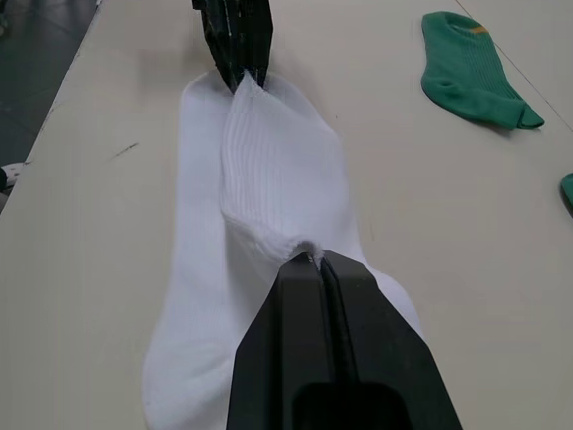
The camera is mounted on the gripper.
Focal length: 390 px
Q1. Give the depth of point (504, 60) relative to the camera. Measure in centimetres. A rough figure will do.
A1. 38 centimetres.

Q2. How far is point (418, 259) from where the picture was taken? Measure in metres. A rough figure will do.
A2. 0.19 metres.

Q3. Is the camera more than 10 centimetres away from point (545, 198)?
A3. Yes.

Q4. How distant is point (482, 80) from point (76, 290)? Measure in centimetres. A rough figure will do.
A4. 34 centimetres.

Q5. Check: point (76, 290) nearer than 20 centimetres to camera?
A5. Yes.

